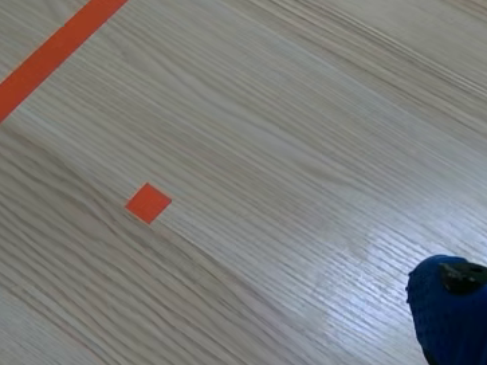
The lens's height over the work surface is 27.9 cm.
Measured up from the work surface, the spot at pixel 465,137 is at 0.0 cm.
